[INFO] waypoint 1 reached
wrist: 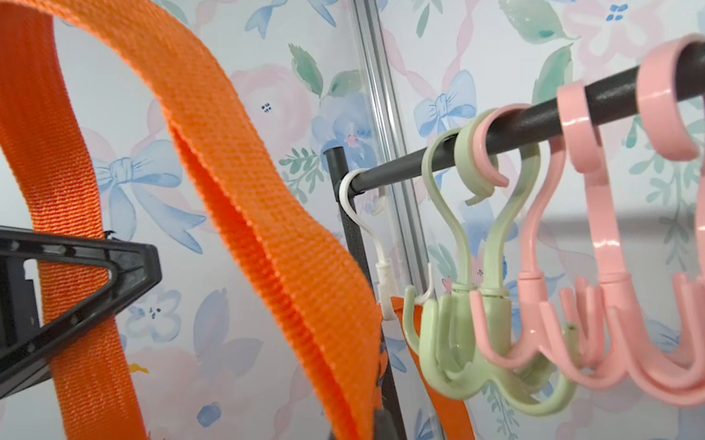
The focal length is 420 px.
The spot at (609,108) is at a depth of 150 mm.
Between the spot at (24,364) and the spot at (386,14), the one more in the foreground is the spot at (24,364).
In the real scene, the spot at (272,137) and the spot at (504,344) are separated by 513 mm, point to point.
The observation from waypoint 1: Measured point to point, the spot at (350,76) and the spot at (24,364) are 621 mm apart.
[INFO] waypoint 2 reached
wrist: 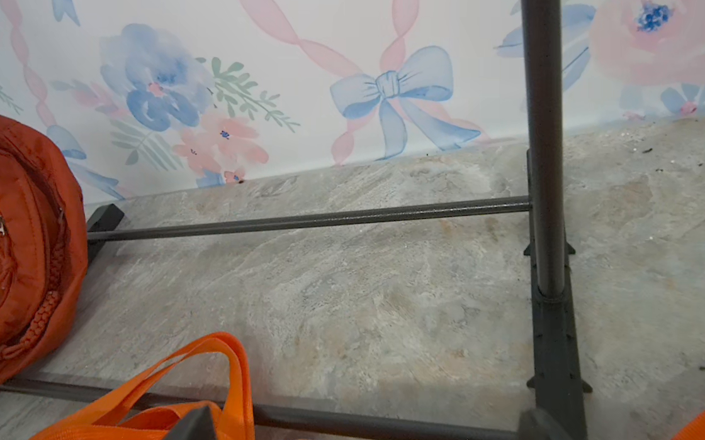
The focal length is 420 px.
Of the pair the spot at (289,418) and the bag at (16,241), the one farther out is the bag at (16,241).
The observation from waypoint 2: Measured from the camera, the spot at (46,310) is 486 mm away.
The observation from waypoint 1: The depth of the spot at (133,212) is 563 mm.
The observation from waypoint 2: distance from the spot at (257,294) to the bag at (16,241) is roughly 276 mm
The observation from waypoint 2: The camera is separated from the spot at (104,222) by 619 mm.
